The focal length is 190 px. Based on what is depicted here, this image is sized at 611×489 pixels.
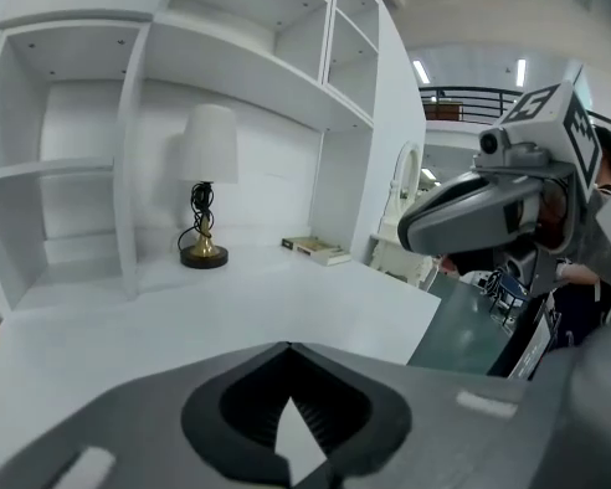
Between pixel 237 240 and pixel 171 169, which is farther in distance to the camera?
pixel 237 240

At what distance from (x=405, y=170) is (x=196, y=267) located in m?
1.905

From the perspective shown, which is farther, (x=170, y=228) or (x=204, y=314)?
(x=170, y=228)

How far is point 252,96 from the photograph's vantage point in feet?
1.539

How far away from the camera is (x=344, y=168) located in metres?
0.714

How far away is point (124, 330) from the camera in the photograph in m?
0.195

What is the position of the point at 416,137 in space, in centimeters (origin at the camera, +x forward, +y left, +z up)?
(160.9, -111.9, 106.7)

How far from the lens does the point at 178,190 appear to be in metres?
0.465

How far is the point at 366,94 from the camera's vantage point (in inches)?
23.10

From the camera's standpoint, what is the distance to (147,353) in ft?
0.586

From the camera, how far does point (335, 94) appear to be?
445 mm

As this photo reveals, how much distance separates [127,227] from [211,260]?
0.698ft

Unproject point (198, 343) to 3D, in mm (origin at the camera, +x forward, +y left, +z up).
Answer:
(225, 154, -144)

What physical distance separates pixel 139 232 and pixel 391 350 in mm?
655

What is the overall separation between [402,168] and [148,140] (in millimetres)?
1633

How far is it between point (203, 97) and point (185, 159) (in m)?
0.269

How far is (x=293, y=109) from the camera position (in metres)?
0.556

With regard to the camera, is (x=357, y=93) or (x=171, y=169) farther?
(x=357, y=93)

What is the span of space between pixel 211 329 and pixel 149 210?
405 mm

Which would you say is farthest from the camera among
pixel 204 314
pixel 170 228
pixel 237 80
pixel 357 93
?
pixel 357 93

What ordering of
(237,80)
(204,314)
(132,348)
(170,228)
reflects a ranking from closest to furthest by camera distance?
(132,348) → (204,314) → (237,80) → (170,228)

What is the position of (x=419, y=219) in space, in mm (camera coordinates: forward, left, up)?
(117, -76, 17)

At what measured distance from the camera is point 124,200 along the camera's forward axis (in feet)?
0.744
